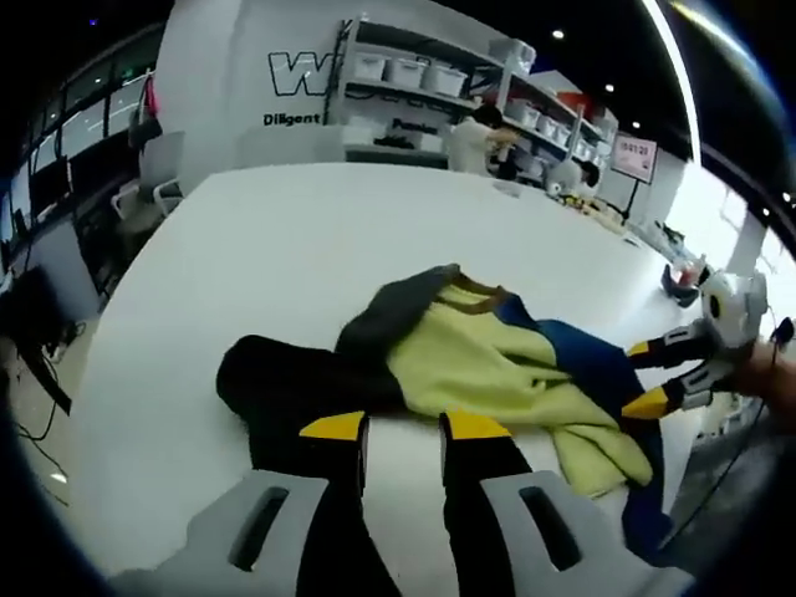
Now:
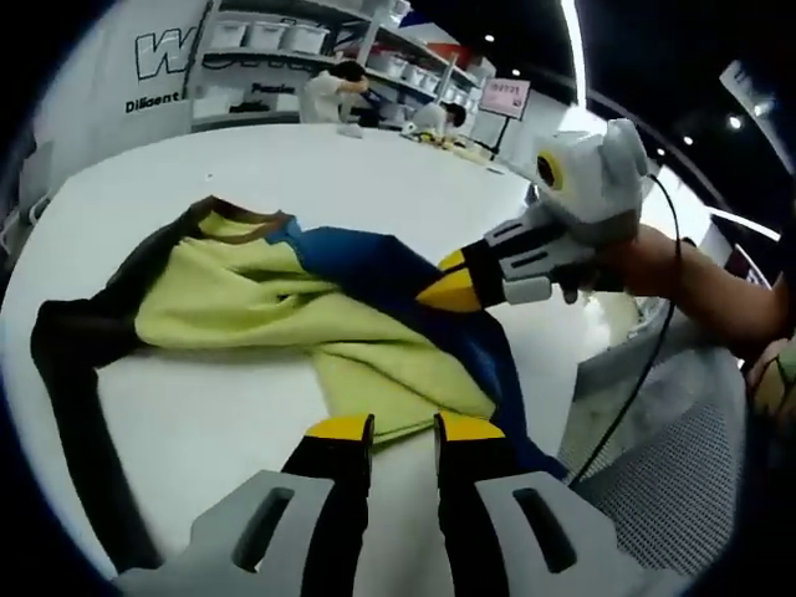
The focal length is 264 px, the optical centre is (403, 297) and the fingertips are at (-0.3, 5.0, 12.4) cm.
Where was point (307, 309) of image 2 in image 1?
[555, 395]
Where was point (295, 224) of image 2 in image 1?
[523, 307]
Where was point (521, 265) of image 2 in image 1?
[695, 383]
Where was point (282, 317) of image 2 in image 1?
[538, 401]
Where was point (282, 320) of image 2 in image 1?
[540, 403]
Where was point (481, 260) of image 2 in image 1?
[663, 361]
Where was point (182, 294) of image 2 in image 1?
[454, 367]
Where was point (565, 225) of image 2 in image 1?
[716, 345]
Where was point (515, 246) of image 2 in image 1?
[681, 349]
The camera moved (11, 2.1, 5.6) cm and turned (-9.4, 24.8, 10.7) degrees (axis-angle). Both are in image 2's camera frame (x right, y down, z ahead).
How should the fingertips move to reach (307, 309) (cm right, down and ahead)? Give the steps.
In image 1: (555, 395)
Lens distortion: too large to triangulate
Estimated depth ≈ 16.9 cm
Right of the camera ≈ -6.4 cm
Down from the camera ≈ 0.8 cm
Offset = (right, down, depth) - fingertips = (-6.4, 0.8, 16.9) - (-0.3, 5.0, 12.4) = (-6.1, -4.2, 4.5) cm
Between the fingers? no
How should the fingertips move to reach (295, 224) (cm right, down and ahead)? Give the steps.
In image 1: (523, 307)
Lens distortion: too large to triangulate
Estimated depth ≈ 25.6 cm
Right of the camera ≈ -11.5 cm
Down from the camera ≈ -7.8 cm
Offset = (right, down, depth) - fingertips = (-11.5, -7.8, 25.6) - (-0.3, 5.0, 12.4) = (-11.2, -12.8, 13.2) cm
Between the fingers? no
